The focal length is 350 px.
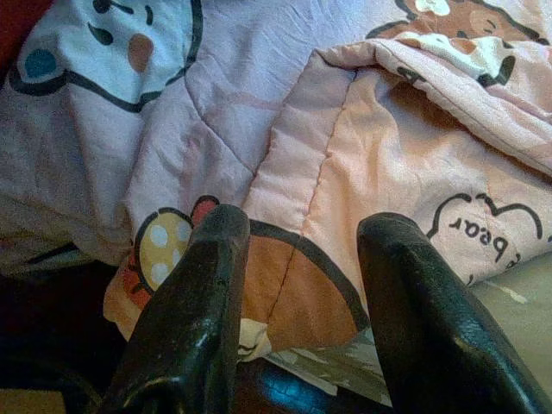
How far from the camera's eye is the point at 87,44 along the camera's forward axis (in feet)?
0.959

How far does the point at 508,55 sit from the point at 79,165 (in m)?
0.380

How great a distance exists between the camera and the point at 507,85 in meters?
0.293

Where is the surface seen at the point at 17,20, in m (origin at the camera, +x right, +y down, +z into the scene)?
(-0.215, -0.156, 0.290)

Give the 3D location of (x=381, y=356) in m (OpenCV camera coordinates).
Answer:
(0.026, 0.037, 0.085)

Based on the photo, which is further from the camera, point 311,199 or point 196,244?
point 311,199

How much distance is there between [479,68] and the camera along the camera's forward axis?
0.974 ft

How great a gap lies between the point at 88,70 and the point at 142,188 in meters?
0.119

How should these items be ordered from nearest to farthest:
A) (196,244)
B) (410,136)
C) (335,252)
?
(196,244), (335,252), (410,136)

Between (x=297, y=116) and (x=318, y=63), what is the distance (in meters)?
0.049

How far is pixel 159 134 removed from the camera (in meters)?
0.272

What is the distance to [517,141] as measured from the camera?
0.859 ft

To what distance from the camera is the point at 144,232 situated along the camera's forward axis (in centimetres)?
24.1

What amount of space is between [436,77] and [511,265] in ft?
0.499

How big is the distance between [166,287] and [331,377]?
0.386 metres

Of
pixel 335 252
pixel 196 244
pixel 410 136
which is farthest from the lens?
pixel 410 136

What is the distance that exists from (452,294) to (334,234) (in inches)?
7.10

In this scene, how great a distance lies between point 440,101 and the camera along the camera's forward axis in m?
0.267

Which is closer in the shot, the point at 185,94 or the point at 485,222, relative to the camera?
the point at 485,222

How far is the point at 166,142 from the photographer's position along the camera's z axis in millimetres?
269

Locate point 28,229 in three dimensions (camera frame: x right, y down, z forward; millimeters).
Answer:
(-215, 20, 302)

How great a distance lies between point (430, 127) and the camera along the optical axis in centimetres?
27.1

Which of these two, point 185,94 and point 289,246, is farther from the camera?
point 185,94
